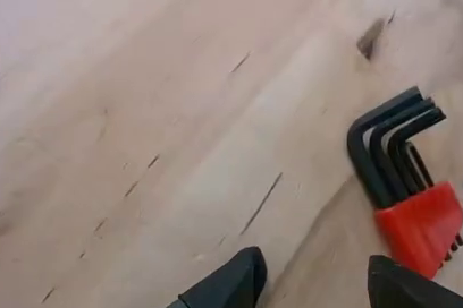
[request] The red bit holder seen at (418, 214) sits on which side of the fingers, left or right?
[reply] right
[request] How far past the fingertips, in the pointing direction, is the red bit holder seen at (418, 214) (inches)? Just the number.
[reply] 0.5
